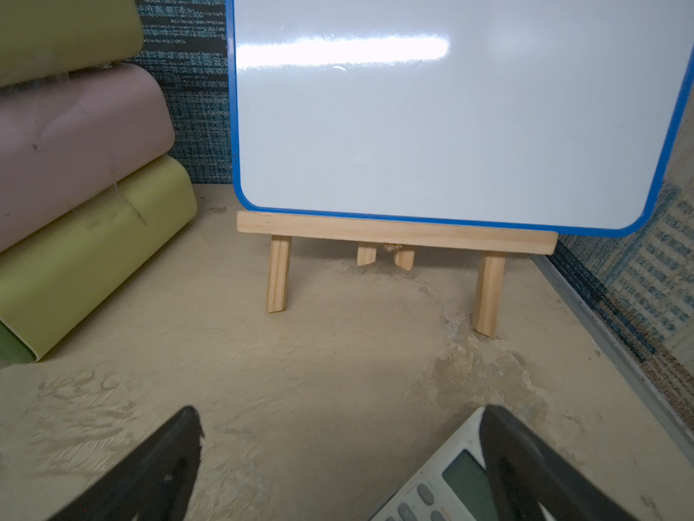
Is it the calculator at (440, 487) or the spot at pixel (498, 192) that's farther from the camera?
Answer: The spot at pixel (498, 192).
Guess how far the blue-framed whiteboard at (450, 113) is from the lens. No need to be exact.
Answer: 20cm.
camera to the spot at pixel (463, 178) distance pls
No need to be exact.
Answer: 21cm.
How far off is the spot at pixel (659, 124) from whoever took this picture? No need to be exact.
Answer: 19cm.
Along the viewing direction, how far away is the spot at pixel (21, 90)? No need to be exact.
Answer: 17cm.
What is the distance between the camera and the spot at pixel (312, 153)? No need to be exact.
Answer: 21cm.
Estimate depth: the spot at pixel (631, 86). No need to be exact.
Answer: 19cm.
